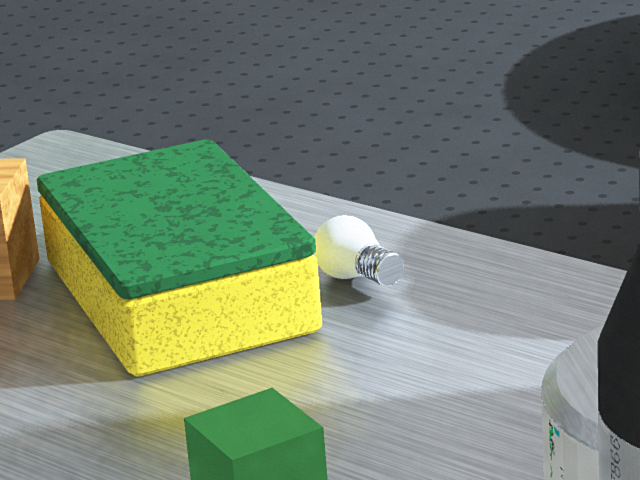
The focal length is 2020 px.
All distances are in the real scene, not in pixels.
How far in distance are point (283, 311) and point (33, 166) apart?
0.20 m

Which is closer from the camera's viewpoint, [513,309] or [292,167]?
[513,309]

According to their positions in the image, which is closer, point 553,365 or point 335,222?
point 553,365

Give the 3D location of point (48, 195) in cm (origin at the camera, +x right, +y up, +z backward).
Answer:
(-9.3, 1.5, -69.4)

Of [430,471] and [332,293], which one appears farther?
[332,293]

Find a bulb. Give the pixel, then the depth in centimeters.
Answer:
(355, 252), 67.8 centimeters

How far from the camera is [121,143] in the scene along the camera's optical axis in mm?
830

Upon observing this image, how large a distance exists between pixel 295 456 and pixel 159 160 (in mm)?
196

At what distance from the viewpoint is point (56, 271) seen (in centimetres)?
71.0

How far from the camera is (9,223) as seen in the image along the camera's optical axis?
691mm

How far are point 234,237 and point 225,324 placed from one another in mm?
29

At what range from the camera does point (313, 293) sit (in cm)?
65.1

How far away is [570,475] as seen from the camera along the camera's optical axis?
53.4 centimetres

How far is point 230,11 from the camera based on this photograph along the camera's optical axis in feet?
3.21

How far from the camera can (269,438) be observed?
21.38 inches

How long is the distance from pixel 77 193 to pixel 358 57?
0.803 feet

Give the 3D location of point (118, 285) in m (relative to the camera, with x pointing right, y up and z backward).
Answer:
(-0.062, -0.014, -0.626)

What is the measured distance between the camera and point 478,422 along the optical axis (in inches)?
23.58
